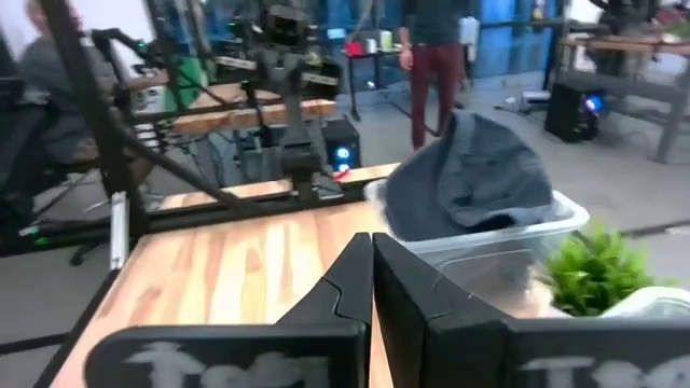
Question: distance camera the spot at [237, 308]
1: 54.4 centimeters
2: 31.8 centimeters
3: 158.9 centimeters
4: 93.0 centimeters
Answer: 1

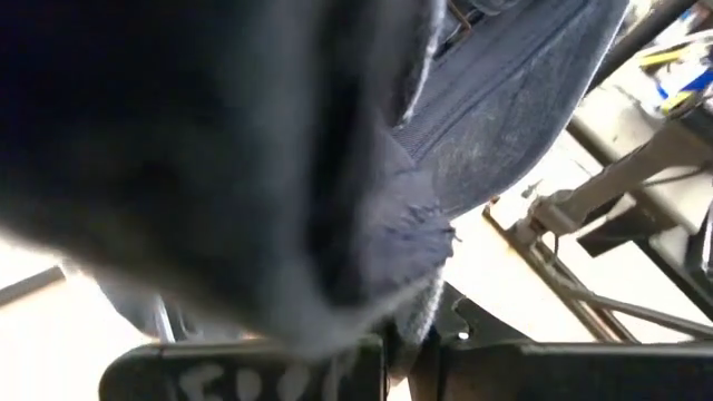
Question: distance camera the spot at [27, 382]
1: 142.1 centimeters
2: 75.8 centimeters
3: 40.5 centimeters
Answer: 3

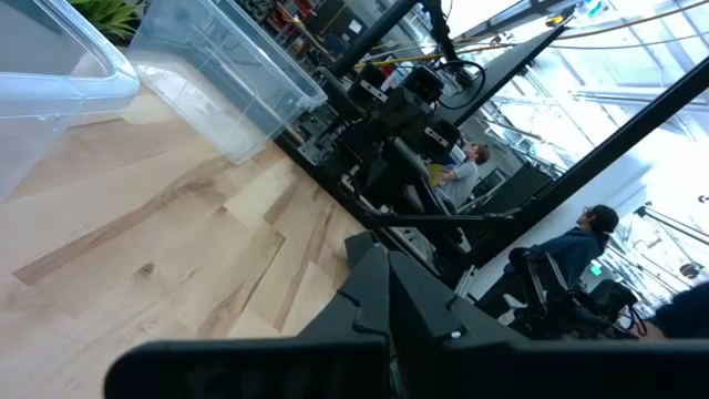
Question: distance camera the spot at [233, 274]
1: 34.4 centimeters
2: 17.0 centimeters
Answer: 1

